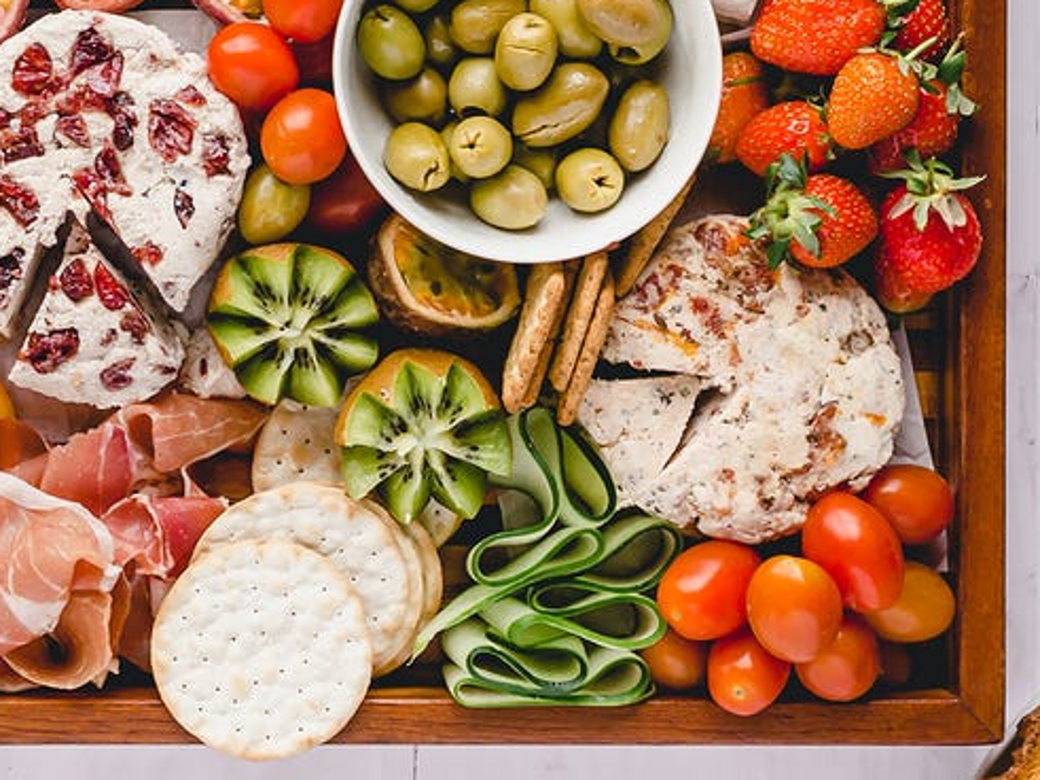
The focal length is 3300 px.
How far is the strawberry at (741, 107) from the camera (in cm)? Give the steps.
Opposite edges: (744, 50), (725, 162)
True size ≈ 3.3 cm
Size in pixels = √((744 - 725)² + (162 - 50)²) = 114 px
Depth = focal length · true size / size in pixels = 3300 · 3.3 / 114 = 95.5 cm
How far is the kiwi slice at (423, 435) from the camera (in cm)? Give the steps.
Opposite edges: (335, 435), (511, 435)
True size ≈ 5.1 cm
Size in pixels = 511 - 335 = 176 px
Depth = focal length · true size / size in pixels = 3300 · 5.1 / 176 = 95.6 cm
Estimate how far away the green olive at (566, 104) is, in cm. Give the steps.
Opposite edges: (518, 141), (605, 72)
True size ≈ 3.1 cm
Size in pixels = √((605 - 518)² + (141 - 72)²) = 111 px
Depth = focal length · true size / size in pixels = 3300 · 3.1 / 111 = 92.2 cm
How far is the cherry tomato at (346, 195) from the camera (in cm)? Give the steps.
Opposite edges: (311, 229), (371, 184)
True size ≈ 2.2 cm
Size in pixels = √((371 - 311)² + (229 - 184)²) = 75 px
Depth = focal length · true size / size in pixels = 3300 · 2.2 / 75 = 96.8 cm
